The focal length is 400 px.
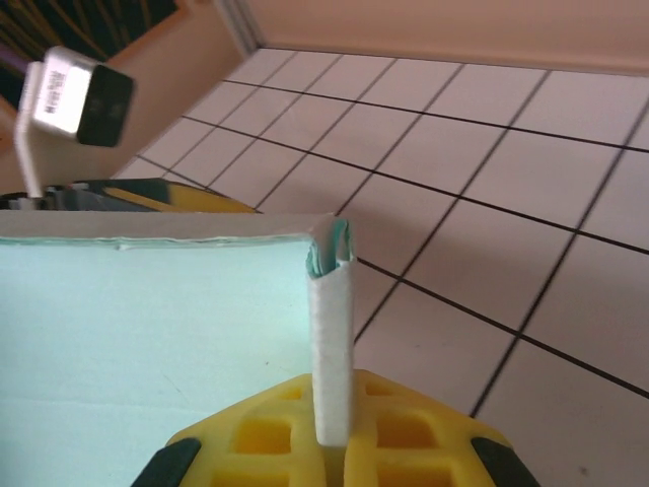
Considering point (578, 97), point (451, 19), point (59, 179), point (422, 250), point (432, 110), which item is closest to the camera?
point (59, 179)

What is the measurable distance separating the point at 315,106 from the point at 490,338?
392 mm

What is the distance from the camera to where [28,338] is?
10.8 centimetres

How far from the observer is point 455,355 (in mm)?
285

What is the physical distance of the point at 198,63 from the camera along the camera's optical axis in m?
0.732

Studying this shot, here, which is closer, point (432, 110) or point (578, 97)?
point (578, 97)

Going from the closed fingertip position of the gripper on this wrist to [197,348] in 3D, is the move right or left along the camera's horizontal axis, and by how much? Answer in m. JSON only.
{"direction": "left", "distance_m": 0.034}

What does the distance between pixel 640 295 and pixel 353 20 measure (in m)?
0.529

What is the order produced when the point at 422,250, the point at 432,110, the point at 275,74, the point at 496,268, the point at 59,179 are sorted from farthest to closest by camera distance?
1. the point at 275,74
2. the point at 432,110
3. the point at 422,250
4. the point at 496,268
5. the point at 59,179

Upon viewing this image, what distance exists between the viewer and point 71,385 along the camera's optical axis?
11.3 centimetres

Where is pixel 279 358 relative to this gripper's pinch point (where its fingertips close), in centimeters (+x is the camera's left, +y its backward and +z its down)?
(1.3, -0.4, -0.7)

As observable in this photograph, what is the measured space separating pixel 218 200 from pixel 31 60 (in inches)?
20.38

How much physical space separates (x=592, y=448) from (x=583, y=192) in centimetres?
19.9

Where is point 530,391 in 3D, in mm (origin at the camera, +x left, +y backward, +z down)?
(-133, -255, 92)

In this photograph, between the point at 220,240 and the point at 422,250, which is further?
the point at 422,250

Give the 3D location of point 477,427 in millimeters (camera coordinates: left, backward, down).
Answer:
(-25, -65, 30)

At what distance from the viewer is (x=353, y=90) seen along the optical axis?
53.8 centimetres

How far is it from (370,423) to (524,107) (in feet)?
1.421

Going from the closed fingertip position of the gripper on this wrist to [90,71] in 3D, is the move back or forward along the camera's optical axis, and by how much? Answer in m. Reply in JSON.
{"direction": "forward", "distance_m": 0.097}

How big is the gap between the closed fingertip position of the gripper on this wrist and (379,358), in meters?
0.219

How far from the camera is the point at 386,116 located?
479mm

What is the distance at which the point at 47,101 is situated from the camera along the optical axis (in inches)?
7.63

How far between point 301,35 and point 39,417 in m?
0.718

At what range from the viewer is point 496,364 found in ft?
0.892

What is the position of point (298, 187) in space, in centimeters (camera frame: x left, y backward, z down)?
(2.9, -45.6, -6.9)

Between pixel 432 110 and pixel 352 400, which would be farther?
pixel 432 110

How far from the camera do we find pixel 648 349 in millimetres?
247
